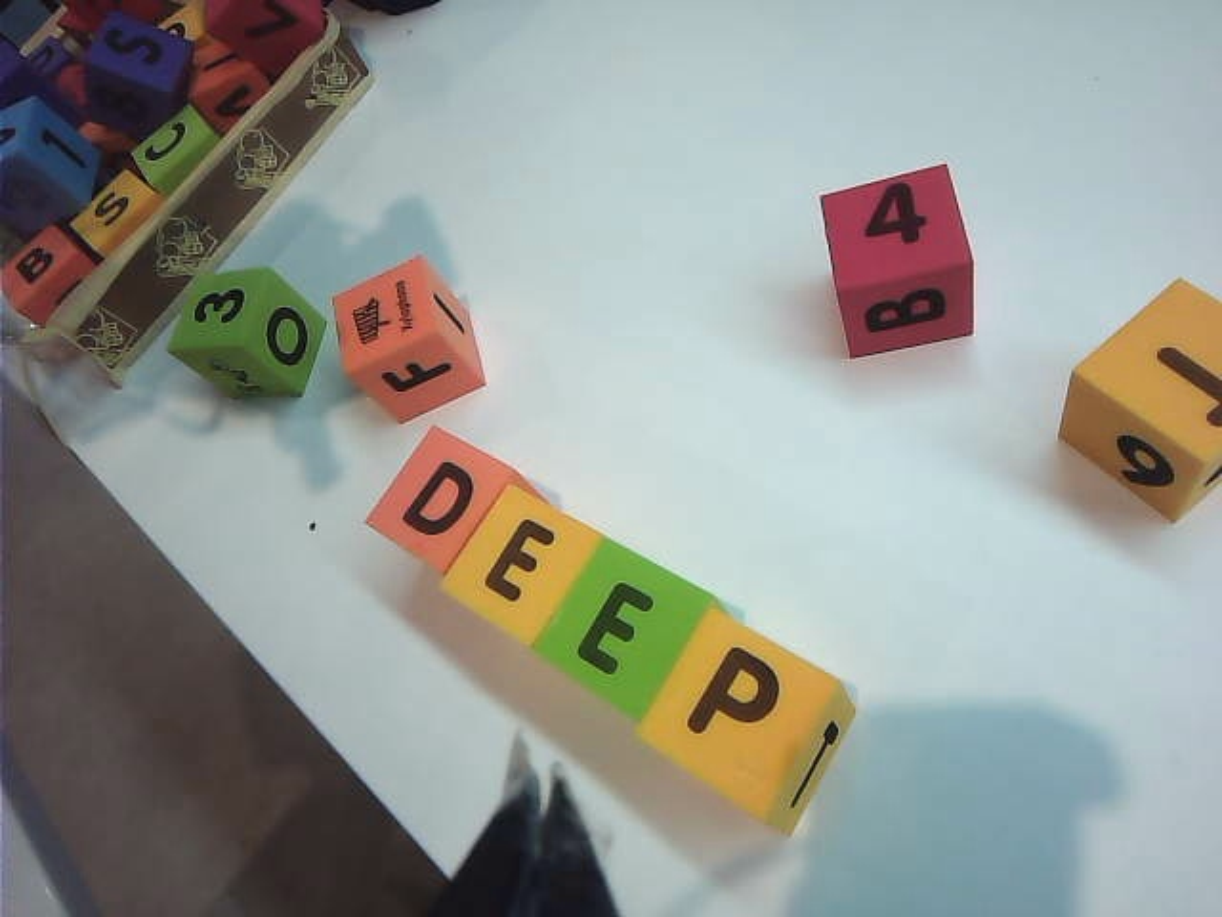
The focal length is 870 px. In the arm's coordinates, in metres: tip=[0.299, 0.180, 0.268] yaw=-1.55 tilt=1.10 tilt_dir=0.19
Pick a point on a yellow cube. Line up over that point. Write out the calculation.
Yellow cube: at (1142, 402)
Going straight down, the gripper lands at: (823, 911)
Gap right in the image ≈ 0.123 m
Gap up in the image ≈ 0.144 m
Image right, in the arm's axes = (cos(yaw), sin(yaw)) = (cos(-1.55), sin(-1.55)) = (0.021, -1.000)
Image up, in the arm's axes = (-sin(yaw), cos(yaw)) = (1.000, 0.021)
Move = gap right × image right + gap up × image up = 0.123 × (0.021, -1.000) + 0.144 × (1.000, 0.021) = (0.147, -0.120) m
New position = tip + move = (0.299, 0.180) + (0.147, -0.120) = (0.446, 0.060) m
Length of the move = √(0.147² + (-0.120)²) = 0.190 m
Lined up already (within 0.02 m)? 0.190 ≥ 0.02, so no
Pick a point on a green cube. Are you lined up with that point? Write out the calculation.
Green cube: at (249, 333)
Going straight down, the gripper lands at: (823, 911)
Gap right in the image ≈ -0.259 m
Gap up in the image ≈ 0.259 m
Image right, in the arm's axes = (cos(yaw), sin(yaw)) = (cos(-1.55), sin(-1.55)) = (0.021, -1.000)
Image up, in the arm's axes = (-sin(yaw), cos(yaw)) = (1.000, 0.021)
Move = gap right × image right + gap up × image up = -0.259 × (0.021, -1.000) + 0.259 × (1.000, 0.021) = (0.254, 0.264) m
New position = tip + move = (0.299, 0.180) + (0.254, 0.264) = (0.553, 0.444) m
Length of the move = √(0.254² + 0.264²) = 0.366 m
Lined up (within 0.02 m)? 0.366 ≥ 0.02, so no
